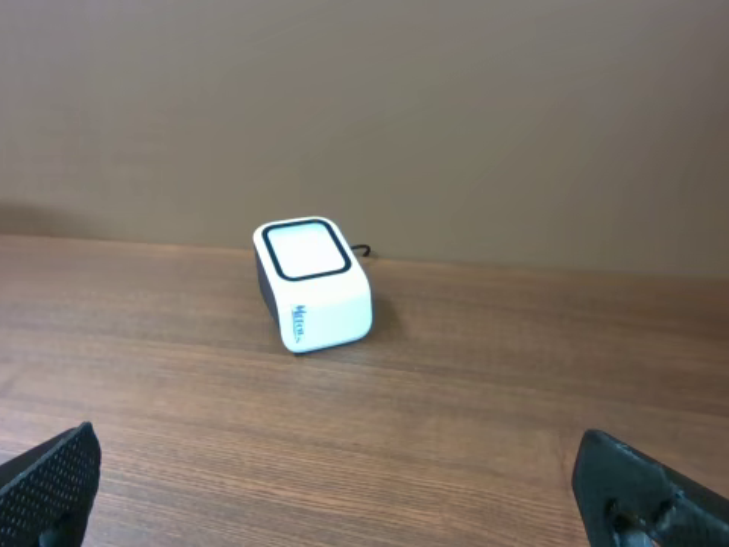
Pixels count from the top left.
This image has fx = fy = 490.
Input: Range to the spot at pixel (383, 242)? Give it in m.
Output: 0.631 metres.
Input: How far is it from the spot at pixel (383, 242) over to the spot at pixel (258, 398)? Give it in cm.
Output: 29.8 centimetres.
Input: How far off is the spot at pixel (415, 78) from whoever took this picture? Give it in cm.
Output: 53.7 centimetres.
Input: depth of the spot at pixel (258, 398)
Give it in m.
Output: 0.391 metres.
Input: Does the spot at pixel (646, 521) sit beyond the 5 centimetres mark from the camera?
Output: Yes.
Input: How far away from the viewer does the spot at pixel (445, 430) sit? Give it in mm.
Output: 364 millimetres.
